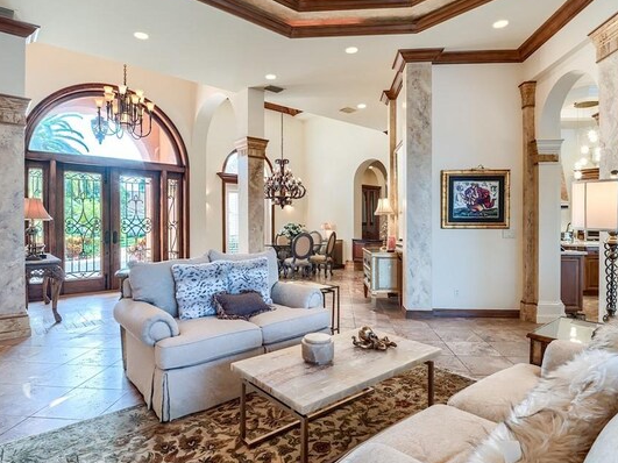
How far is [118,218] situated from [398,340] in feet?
21.0

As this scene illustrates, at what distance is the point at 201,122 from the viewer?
305 inches

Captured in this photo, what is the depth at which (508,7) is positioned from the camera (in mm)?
3700

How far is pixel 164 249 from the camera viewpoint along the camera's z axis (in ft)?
25.2

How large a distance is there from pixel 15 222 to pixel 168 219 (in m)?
3.73

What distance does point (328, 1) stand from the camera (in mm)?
3905

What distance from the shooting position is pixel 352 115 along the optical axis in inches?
301

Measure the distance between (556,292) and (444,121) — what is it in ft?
8.48

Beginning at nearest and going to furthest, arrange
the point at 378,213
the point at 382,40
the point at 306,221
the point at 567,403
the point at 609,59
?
1. the point at 567,403
2. the point at 609,59
3. the point at 382,40
4. the point at 378,213
5. the point at 306,221

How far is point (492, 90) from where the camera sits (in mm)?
4761

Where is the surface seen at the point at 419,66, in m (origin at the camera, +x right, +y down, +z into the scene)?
(1.43, -2.12, 4.70)

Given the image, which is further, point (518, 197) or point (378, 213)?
point (378, 213)

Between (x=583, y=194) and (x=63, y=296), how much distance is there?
7495 millimetres

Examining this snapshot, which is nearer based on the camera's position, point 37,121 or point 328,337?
point 328,337

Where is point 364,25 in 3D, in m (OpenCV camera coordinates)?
(0.64, -2.36, 4.17)

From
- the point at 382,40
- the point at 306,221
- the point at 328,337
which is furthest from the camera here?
the point at 306,221

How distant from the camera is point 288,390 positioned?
1.79 meters

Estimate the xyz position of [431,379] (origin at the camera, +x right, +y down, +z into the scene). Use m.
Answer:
(0.80, 0.97, 2.39)

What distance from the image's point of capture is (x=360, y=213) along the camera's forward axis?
10.9m

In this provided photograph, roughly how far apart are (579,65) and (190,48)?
439 cm

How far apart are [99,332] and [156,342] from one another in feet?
8.06

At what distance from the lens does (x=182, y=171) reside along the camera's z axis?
7.81 m

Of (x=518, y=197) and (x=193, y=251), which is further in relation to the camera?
(x=193, y=251)
